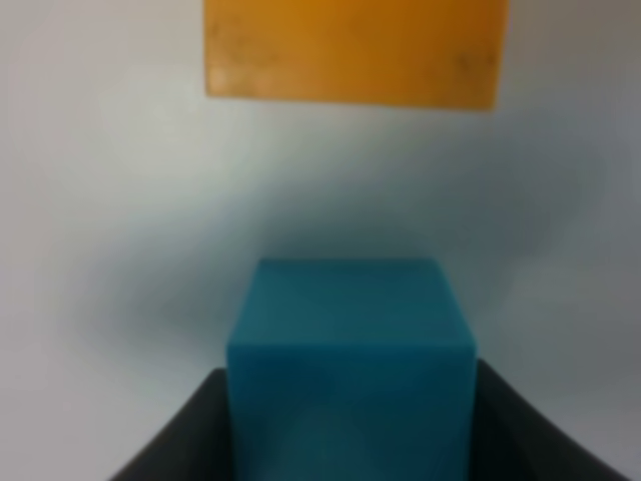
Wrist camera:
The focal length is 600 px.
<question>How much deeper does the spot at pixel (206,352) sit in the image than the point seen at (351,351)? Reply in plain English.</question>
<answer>The distance from the camera to the spot at pixel (206,352) exceeds that to the point seen at (351,351) by 0.036 m.</answer>
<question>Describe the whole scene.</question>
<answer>A blurry close-up shows a teal-blue block at the bottom center, between two dark gripper fingers. An orange, straight-edged shape is cut off by the top of the photo. The plain, pale grey surface behind them has soft shadows.</answer>
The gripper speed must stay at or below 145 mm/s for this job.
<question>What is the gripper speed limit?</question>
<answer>The gripper speed limit is 145 mm/s.</answer>
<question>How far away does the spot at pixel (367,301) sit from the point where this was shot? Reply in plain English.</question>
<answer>The distance from the camera to the spot at pixel (367,301) is 0.110 m.</answer>
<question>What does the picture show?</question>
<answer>A teal-blue block sits between dark gripper fingers above a pale surface, with an orange shape at the top edge.</answer>
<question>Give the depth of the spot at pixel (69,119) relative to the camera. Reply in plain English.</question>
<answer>The spot at pixel (69,119) lies at roughly 0.118 m from the camera.</answer>
